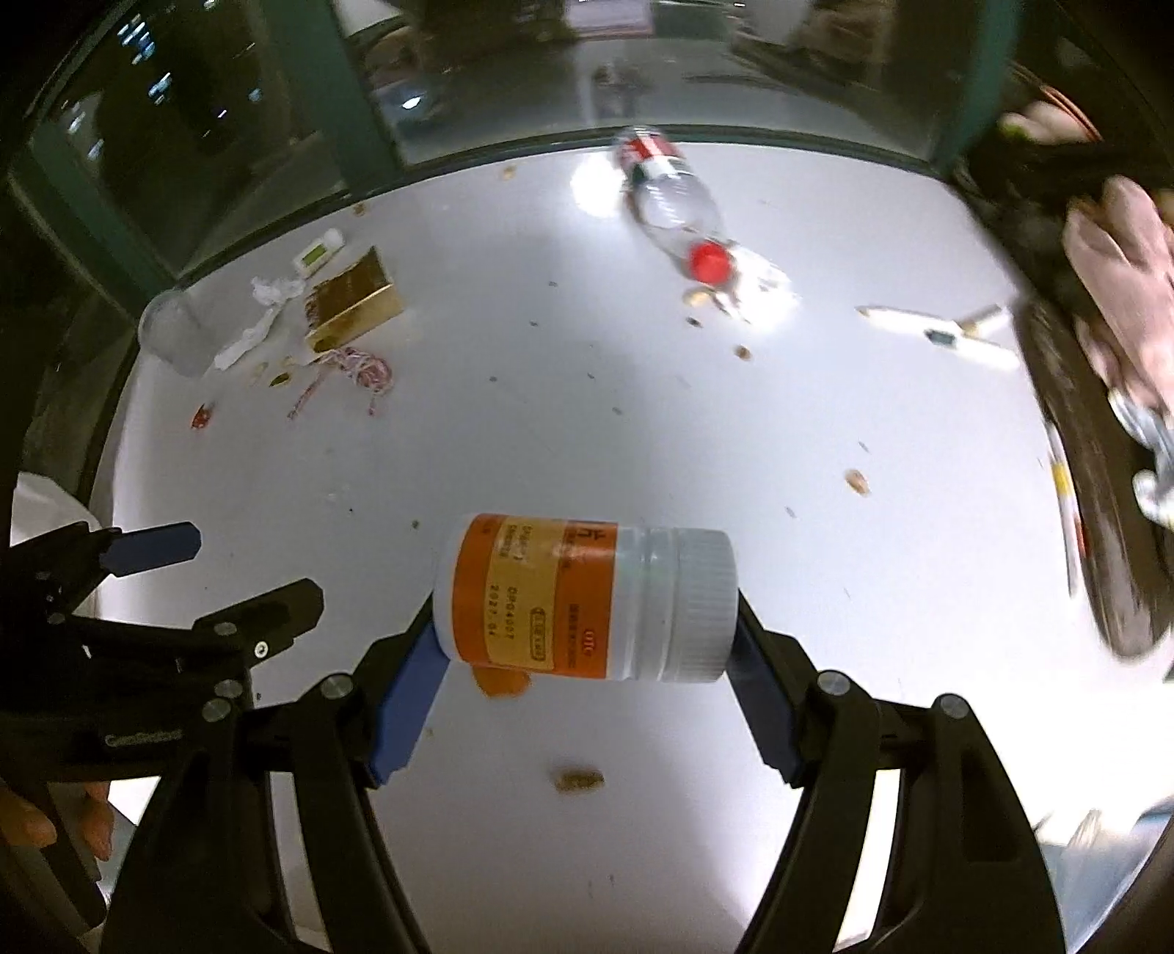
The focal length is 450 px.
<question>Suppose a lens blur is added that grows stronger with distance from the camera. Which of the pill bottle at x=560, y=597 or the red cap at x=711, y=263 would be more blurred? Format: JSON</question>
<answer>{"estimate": "the red cap"}</answer>
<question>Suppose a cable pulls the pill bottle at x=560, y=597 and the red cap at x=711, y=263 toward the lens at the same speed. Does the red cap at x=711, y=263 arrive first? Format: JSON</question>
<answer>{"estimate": "no"}</answer>
